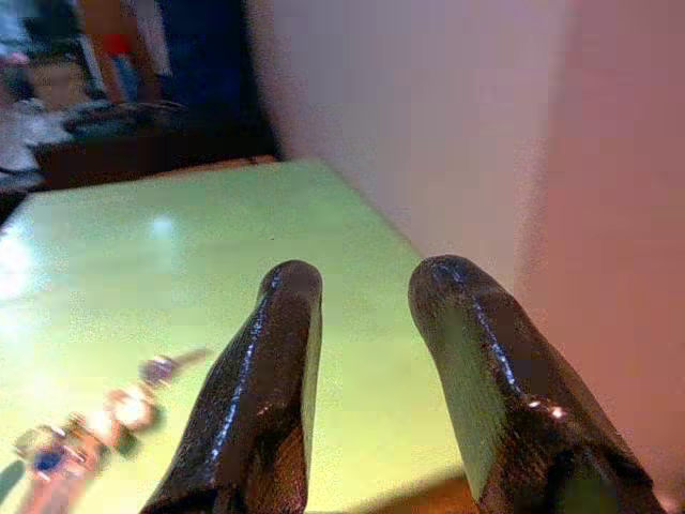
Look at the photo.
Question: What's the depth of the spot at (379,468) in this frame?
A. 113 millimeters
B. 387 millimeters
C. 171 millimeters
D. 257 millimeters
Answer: D

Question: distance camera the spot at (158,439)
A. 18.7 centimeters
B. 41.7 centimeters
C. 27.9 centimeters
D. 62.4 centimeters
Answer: C

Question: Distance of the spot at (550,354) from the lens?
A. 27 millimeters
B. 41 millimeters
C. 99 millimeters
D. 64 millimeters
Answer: D

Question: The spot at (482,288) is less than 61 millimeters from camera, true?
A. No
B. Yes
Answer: A

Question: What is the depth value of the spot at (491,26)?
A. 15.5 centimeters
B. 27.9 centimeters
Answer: B

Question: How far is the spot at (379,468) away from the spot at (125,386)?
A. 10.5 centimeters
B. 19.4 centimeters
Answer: B

